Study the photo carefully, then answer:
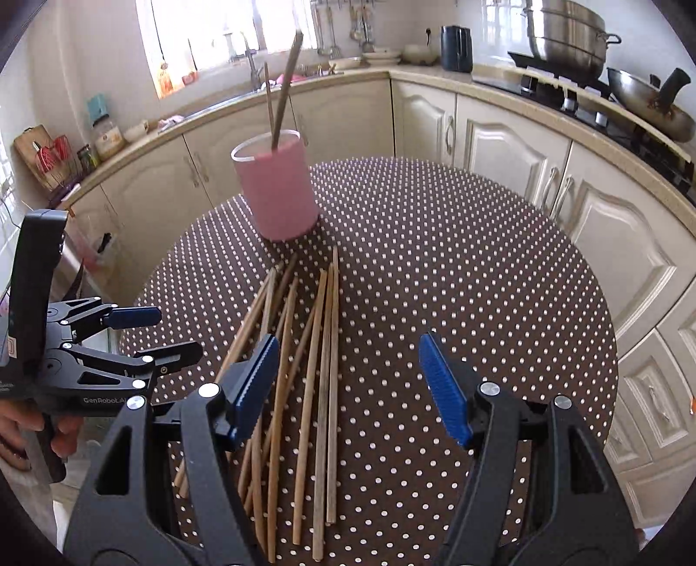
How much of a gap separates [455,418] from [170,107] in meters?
1.679

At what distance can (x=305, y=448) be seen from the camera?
6.07 inches

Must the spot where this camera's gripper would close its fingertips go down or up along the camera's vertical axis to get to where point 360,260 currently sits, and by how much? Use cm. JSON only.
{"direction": "up", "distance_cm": 4.7}

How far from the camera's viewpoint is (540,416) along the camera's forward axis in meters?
0.061

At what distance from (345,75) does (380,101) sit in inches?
7.79

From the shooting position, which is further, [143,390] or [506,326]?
[506,326]

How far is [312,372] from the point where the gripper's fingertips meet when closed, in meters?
0.081

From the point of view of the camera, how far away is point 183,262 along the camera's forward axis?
0.313 metres

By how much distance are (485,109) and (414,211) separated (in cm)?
55.8

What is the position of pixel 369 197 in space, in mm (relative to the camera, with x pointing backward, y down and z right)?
(-355, -99, 29)

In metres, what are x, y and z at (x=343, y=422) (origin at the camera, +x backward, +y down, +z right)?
(-0.167, 0.107, -0.004)

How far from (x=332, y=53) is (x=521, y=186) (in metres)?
1.308

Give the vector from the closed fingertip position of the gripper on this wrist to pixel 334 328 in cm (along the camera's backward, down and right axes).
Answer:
(-8.8, 1.2, -1.3)

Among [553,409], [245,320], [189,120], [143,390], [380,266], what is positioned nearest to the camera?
[553,409]

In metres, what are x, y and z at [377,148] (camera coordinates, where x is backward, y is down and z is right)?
(-1.138, -0.556, 0.130)

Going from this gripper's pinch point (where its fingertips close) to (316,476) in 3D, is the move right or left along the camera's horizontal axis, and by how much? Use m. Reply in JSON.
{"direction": "left", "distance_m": 0.023}

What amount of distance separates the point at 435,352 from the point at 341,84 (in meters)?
1.098

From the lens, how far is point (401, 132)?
41.80 inches

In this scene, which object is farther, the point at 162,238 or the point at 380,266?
the point at 162,238

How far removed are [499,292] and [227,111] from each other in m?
1.014

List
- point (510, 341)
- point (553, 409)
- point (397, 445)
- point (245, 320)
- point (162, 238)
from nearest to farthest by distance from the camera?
point (553, 409), point (397, 445), point (510, 341), point (245, 320), point (162, 238)

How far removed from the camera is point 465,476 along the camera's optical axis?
126 mm

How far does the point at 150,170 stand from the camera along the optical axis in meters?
0.781

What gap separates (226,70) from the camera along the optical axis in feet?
3.406

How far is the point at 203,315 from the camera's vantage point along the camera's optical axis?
0.249 m

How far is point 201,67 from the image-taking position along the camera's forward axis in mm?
1022

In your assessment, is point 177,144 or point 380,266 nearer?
point 380,266
